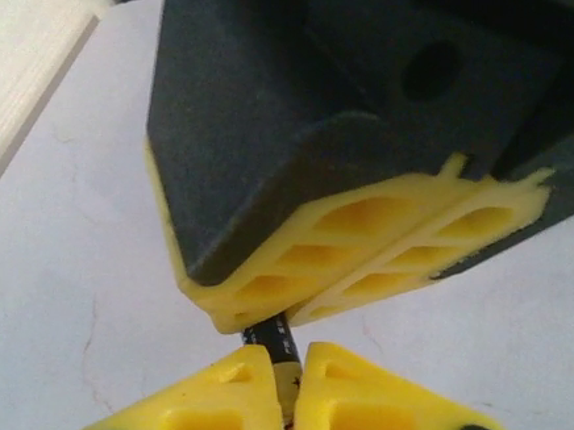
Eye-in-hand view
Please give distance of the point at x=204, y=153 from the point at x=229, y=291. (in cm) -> Just about 2.2 cm.
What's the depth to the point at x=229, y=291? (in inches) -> The point at x=229, y=291 sits about 3.1 in away.
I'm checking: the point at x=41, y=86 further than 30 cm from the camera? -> Yes.
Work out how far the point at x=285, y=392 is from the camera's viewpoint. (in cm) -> The point at x=285, y=392 sits about 7.9 cm away.
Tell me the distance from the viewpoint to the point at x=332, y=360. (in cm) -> That's 8.5 cm.
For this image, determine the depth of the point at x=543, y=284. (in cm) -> It's roughly 28.5 cm from the lens.
